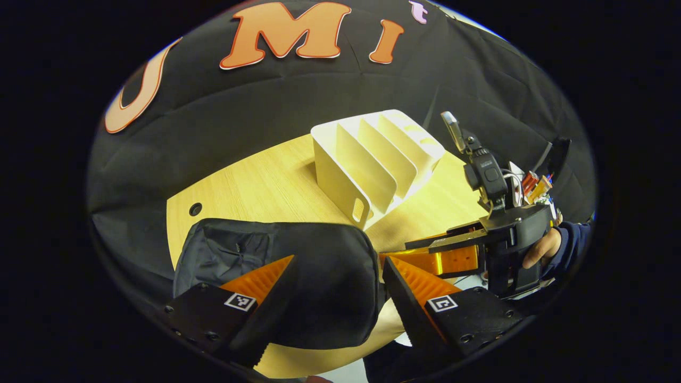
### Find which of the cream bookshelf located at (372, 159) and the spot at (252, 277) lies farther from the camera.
The cream bookshelf located at (372, 159).

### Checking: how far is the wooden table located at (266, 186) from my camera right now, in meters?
~0.519m.

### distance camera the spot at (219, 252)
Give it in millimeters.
~300mm.

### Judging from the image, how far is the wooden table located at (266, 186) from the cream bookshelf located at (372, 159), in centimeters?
~34.8cm.

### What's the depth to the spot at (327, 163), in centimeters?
~38.5cm.

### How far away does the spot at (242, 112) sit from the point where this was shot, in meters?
~0.421m.

